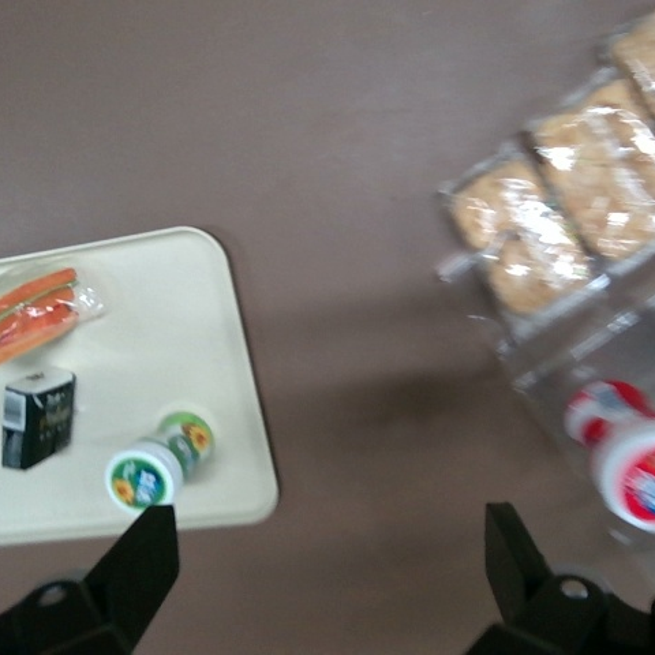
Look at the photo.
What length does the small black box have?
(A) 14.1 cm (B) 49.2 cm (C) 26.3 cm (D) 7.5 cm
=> D
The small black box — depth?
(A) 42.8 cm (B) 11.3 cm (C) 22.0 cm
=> A
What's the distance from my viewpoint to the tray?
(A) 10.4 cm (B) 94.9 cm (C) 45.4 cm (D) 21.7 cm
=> C
